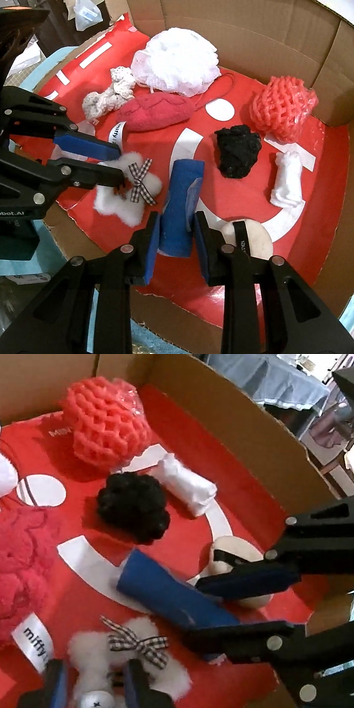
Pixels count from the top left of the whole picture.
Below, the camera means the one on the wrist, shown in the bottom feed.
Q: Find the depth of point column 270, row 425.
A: 21.5 cm or so.
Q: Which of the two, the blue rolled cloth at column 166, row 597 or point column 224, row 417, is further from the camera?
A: I think point column 224, row 417.
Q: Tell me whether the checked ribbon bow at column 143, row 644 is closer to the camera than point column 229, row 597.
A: Yes.
